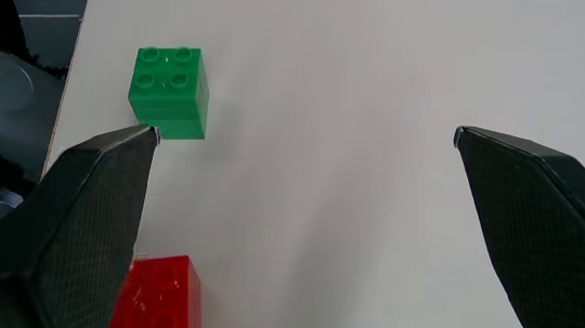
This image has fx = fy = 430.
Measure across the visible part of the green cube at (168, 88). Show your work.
Real span ~ 4.5 cm
Edges: (168, 48), (168, 139)
Span in the image = 139 - 48 = 91 px
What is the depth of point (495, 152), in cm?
8.4
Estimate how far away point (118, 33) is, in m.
0.26
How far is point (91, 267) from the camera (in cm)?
6.6
